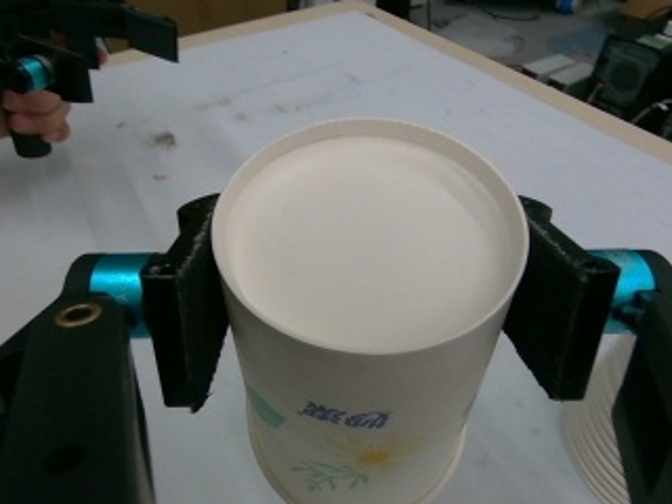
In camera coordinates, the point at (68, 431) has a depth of 4.8 centimetres.
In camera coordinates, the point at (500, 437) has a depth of 22.1 centimetres.
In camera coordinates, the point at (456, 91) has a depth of 47.1 centimetres.
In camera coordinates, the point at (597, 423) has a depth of 19.6 centimetres.
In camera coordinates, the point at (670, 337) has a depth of 6.5 centimetres.
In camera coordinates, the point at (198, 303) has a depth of 8.2 centimetres.
